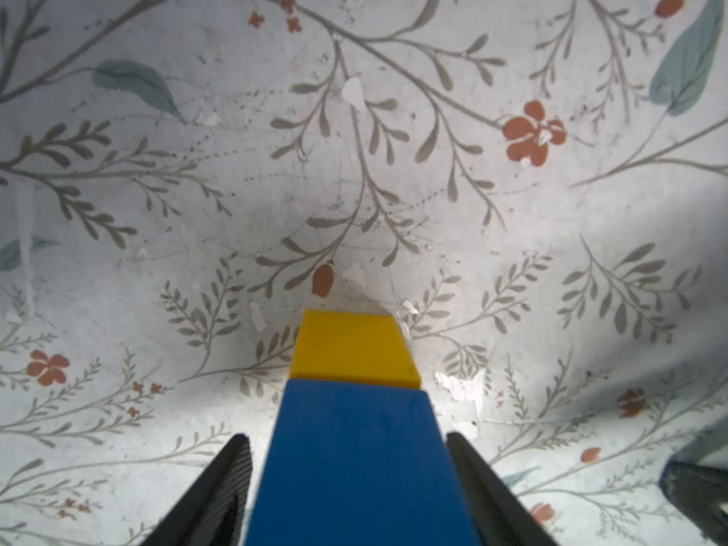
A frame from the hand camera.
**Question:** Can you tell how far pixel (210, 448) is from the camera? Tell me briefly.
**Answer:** 12.0 cm from the camera.

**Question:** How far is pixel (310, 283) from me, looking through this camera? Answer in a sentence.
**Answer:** It's about 10.8 cm away.

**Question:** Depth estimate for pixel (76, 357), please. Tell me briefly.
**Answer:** Depth: 10.6 cm.

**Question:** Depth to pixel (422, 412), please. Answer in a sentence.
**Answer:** It's 6.7 cm away.

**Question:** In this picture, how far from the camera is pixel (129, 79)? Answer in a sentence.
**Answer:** It's about 8.9 cm away.

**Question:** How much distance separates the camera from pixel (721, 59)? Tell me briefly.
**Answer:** About 10.4 cm.

